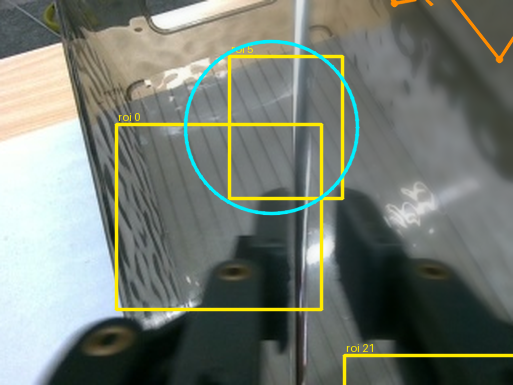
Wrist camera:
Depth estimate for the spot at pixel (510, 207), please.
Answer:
14.0 centimetres
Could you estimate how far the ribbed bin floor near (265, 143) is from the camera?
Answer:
21.3 centimetres
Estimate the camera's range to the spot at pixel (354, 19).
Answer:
20.9 centimetres
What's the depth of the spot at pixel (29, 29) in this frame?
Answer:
122.7 centimetres
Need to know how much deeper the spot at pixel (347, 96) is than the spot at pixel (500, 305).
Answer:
5.7 centimetres
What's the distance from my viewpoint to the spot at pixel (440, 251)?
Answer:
17.8 centimetres
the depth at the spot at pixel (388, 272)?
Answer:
7.6 centimetres
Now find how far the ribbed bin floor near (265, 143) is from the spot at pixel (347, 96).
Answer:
6.3 centimetres
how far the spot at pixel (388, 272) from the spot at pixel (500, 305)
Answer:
13.5 centimetres
